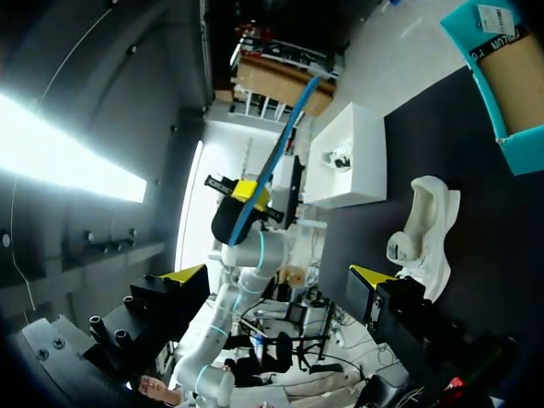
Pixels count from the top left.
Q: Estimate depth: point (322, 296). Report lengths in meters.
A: 1.986
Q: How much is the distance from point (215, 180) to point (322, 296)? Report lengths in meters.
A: 2.105
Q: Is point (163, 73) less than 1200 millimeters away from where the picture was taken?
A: No
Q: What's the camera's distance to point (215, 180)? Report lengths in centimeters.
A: 30.3
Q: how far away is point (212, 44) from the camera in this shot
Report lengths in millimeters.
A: 2976
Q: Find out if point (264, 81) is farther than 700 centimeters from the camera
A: No
